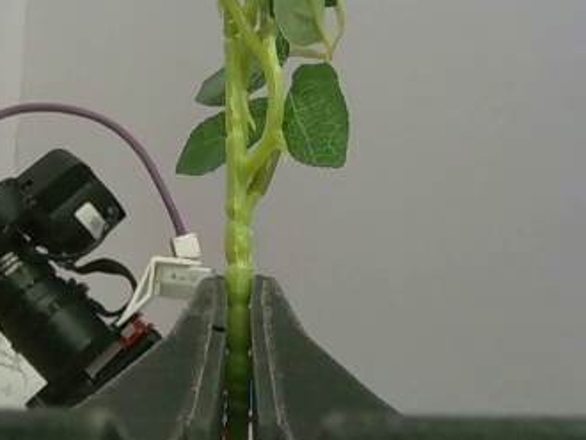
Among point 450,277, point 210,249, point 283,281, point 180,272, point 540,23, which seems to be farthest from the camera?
point 210,249

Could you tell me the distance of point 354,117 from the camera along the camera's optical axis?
618 millimetres

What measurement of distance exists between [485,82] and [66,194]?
1.067 feet

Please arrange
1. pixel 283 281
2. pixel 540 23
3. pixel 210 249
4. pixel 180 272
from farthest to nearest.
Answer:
1. pixel 210 249
2. pixel 283 281
3. pixel 540 23
4. pixel 180 272

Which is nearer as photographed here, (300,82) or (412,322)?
(300,82)

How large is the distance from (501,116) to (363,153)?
0.12 meters

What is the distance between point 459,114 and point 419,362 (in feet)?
0.70

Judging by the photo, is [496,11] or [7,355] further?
[7,355]

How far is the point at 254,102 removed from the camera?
0.15m

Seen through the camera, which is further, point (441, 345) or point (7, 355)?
point (7, 355)

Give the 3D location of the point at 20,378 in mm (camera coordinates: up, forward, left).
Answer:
(-176, 757, 302)

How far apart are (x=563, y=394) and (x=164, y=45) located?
1.661 feet

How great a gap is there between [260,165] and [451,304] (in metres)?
0.47

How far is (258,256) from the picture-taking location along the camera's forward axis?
27.62 inches

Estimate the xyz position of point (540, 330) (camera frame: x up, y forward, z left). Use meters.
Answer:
(-0.085, 0.549, -0.189)

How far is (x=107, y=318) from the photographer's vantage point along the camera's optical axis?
0.48 metres

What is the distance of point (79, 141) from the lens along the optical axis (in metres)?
0.84

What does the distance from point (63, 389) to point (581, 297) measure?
375 mm

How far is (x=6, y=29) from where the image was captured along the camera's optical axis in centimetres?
84.9

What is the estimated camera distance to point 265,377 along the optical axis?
91mm

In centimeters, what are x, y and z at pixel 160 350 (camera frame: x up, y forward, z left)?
(-1.9, 10.0, 1.9)

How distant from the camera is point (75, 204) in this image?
47.2 centimetres

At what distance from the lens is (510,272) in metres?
0.56
